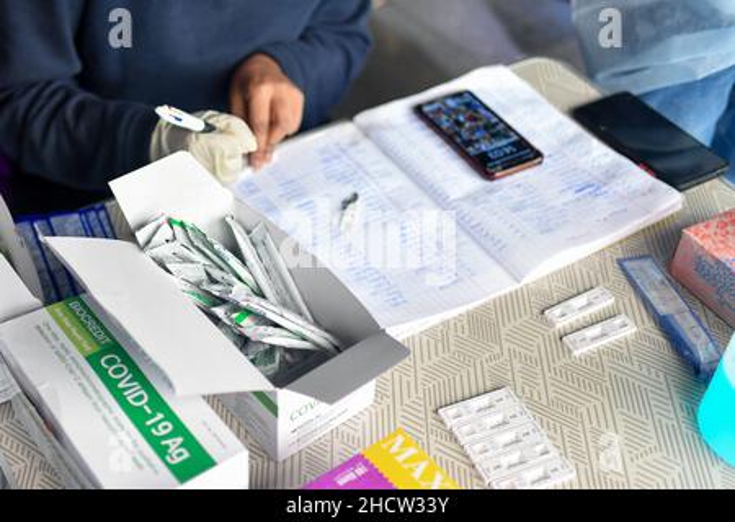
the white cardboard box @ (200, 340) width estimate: 125 millimetres.
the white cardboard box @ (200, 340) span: 220 millimetres.
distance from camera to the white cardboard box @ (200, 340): 816 millimetres.
